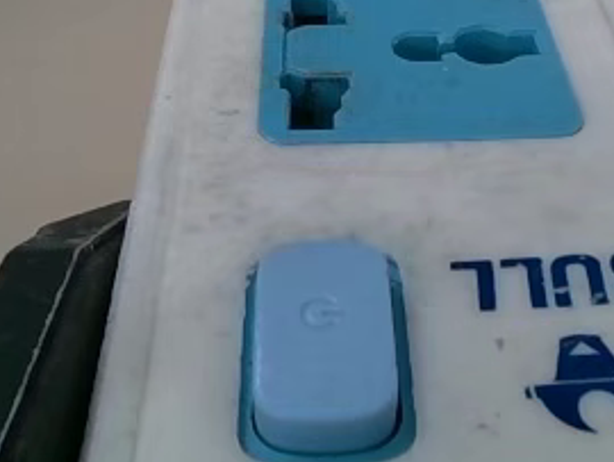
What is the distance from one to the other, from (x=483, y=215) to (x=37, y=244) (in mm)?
39

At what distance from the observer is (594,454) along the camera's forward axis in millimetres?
63

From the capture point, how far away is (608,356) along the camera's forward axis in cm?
6.7

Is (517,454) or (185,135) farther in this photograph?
(185,135)

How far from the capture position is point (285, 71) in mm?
94

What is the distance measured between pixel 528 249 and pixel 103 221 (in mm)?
39

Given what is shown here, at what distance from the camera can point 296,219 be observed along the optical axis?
0.257 feet

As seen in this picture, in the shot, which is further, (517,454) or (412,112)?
(412,112)

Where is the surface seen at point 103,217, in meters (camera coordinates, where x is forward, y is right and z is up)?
(0.086, -0.019, 0.001)

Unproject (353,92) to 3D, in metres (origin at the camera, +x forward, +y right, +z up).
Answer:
(0.091, 0.005, 0.014)

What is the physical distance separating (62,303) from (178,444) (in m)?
0.015

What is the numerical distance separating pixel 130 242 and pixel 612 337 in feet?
0.131

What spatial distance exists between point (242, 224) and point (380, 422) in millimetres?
22

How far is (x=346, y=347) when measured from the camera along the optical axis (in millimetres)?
67

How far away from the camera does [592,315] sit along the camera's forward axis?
0.070m

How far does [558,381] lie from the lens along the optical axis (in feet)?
0.218

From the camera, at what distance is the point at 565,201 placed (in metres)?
0.078

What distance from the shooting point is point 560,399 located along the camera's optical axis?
0.215 feet

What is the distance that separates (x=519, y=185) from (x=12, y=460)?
0.047 m

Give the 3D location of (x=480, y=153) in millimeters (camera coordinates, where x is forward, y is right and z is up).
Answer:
(83, 16, 7)
